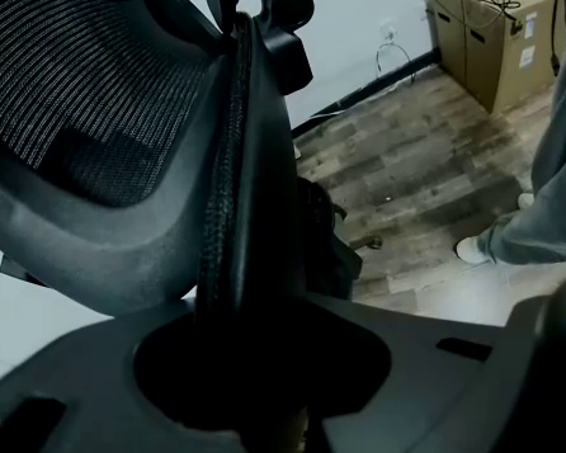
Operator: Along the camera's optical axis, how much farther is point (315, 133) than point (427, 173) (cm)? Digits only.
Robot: 46.0
